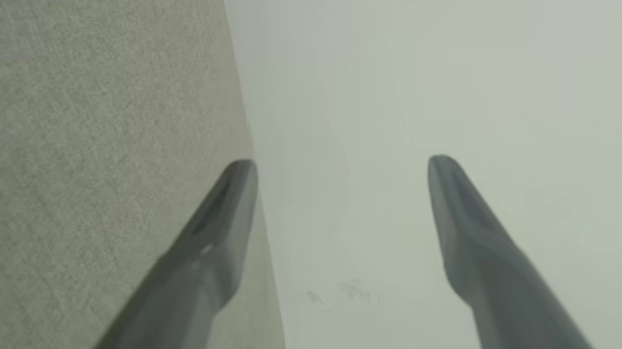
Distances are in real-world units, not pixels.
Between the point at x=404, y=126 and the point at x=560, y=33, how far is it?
About 0.270 m.
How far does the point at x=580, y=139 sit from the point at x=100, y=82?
About 0.718 m.
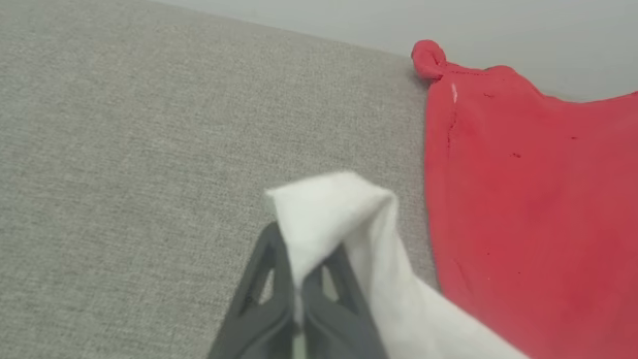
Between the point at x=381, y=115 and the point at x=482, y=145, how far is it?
About 0.060 m.
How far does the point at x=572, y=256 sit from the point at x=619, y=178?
About 0.097 m.
